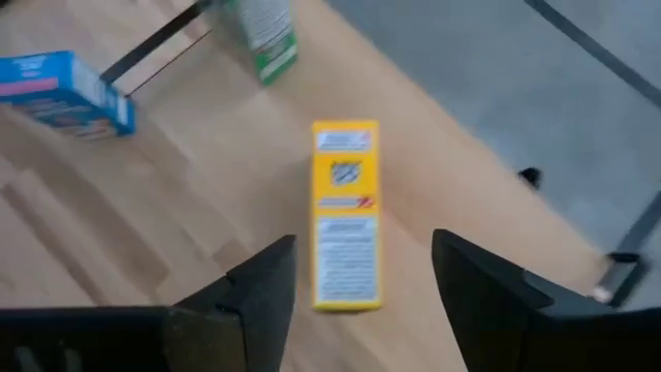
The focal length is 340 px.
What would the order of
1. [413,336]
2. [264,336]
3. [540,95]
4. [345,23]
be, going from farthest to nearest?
[540,95] > [345,23] > [413,336] > [264,336]

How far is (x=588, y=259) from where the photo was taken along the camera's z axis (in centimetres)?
27.6

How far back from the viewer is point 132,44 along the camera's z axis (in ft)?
1.539

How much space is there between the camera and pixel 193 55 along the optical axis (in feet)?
1.000

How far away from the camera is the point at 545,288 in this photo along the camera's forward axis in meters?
0.066

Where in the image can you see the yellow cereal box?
(346, 213)

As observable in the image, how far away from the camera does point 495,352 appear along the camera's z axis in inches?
2.77

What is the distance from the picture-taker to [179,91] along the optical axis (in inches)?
11.71

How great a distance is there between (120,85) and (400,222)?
276 millimetres

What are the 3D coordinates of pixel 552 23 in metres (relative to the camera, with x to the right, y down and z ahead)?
(0.929, -0.708, 1.430)

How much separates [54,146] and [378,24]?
126.8cm

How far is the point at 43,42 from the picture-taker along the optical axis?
46.3 cm

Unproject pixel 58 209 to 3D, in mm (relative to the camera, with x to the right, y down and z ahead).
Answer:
(-351, 28, 416)

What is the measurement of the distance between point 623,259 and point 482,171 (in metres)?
0.138

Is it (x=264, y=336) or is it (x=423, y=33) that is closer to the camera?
(x=264, y=336)

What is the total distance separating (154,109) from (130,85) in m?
0.033

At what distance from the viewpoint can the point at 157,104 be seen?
11.60 inches

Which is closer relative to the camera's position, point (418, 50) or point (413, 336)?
point (413, 336)
